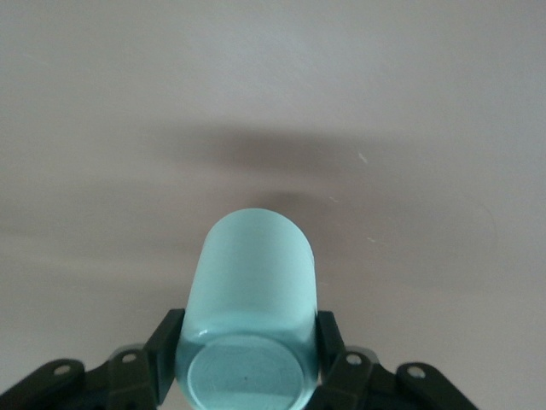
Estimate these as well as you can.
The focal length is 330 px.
Find the distance between the surface at (381, 164) and the cup at (253, 273).
206 millimetres.
Depth estimate for the surface at (36, 196), please.
314 millimetres.
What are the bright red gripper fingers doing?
The gripper fingers are black, not red; they're holding an object.
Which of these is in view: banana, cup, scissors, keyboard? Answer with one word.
Cup
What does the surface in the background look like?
It is a plain, smooth, light grey surface with soft shadows and a few faint marks.
please estimate depth for the cup at (253, 273)
138 millimetres.
i need the depth for the surface at (107, 361)
117 millimetres.
